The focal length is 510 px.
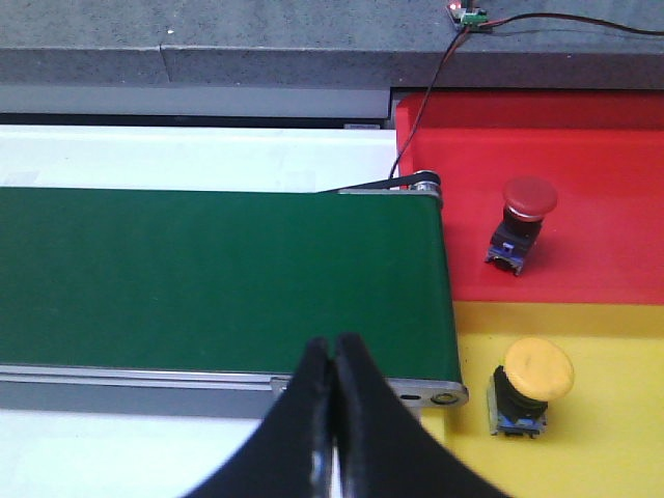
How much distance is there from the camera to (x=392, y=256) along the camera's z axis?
351 mm

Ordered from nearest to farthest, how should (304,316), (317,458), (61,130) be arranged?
(317,458)
(304,316)
(61,130)

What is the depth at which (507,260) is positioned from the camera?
409mm

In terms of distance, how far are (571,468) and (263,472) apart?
0.327 meters

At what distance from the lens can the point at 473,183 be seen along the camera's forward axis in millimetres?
491

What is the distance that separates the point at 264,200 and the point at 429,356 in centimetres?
16.8

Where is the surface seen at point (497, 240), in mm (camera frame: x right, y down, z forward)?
(133, 3, 404)

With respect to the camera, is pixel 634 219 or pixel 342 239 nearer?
pixel 342 239

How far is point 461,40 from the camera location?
0.478 m

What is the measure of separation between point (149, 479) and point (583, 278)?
353mm

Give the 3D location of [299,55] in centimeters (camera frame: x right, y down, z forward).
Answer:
(-2.8, -17.0, 48.1)

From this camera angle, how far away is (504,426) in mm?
324

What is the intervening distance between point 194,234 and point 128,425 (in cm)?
13.7

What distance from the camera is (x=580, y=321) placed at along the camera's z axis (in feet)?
1.230

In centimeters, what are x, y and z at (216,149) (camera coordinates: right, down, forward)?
(-11.7, -9.1, 53.4)

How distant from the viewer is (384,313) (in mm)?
323

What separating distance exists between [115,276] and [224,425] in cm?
12.5

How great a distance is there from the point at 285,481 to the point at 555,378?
0.263 metres

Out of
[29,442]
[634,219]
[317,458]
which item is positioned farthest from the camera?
[634,219]

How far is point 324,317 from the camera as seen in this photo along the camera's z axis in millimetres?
322

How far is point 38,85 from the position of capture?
532 millimetres

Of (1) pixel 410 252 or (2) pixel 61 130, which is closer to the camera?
(1) pixel 410 252
